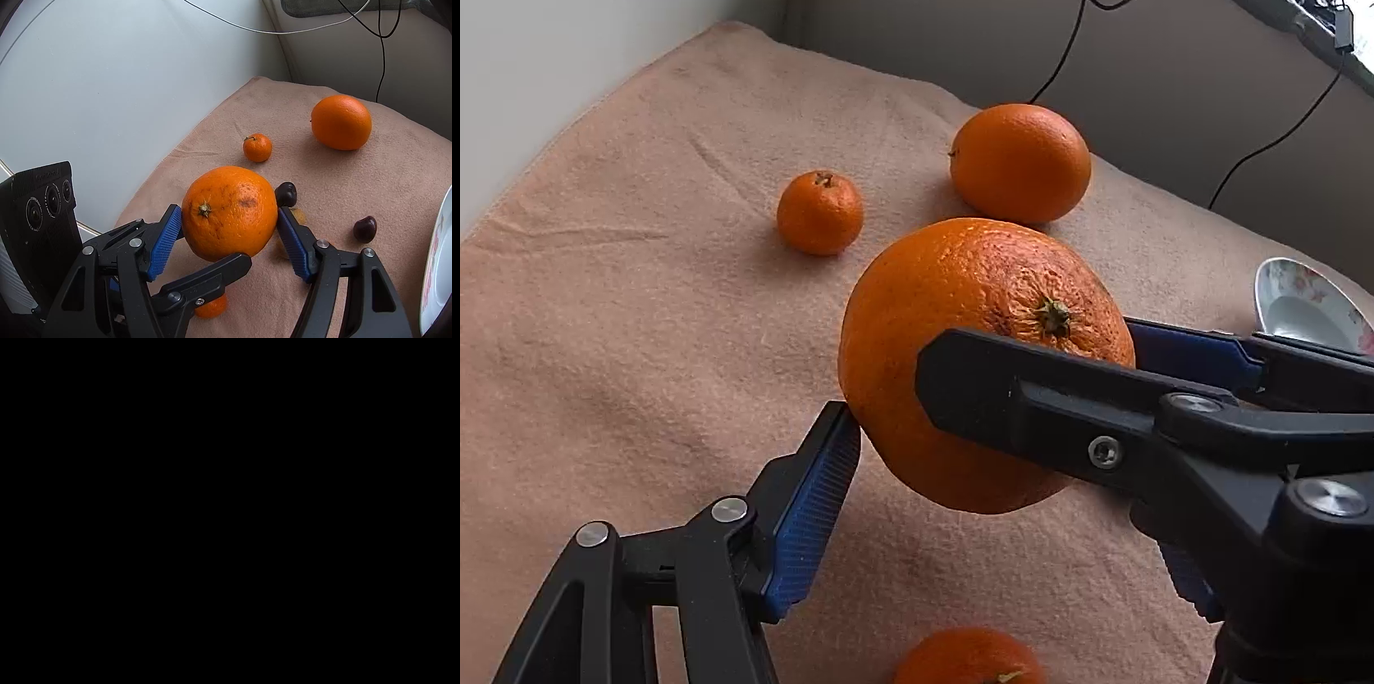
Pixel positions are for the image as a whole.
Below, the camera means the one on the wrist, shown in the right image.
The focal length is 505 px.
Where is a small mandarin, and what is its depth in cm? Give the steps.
Location: (820, 213)
Edges: (806, 255), (834, 172)
Span in the image = √((834 - 806)² + (255 - 172)²) = 88 px
Physical span ≈ 3.6 cm
Depth = focal length · physical span / span in the image = 505 · 3.6 / 88 = 20.7 cm
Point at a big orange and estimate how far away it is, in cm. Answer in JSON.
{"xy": [934, 290], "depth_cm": 10.0}
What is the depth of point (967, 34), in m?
0.43
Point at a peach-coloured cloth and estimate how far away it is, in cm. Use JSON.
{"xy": [592, 307], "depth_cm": 14.2}
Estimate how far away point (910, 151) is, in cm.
27.7
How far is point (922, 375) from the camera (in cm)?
8.7
